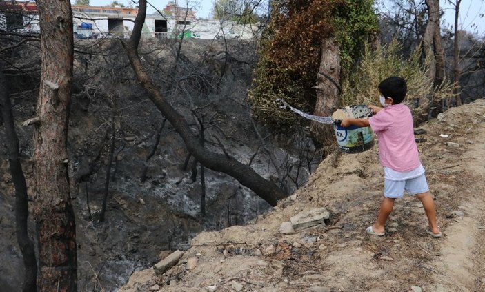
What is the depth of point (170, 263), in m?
3.93
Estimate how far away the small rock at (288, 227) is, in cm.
446.9
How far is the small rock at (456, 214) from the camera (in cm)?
443.8
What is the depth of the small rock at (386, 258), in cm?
362.5
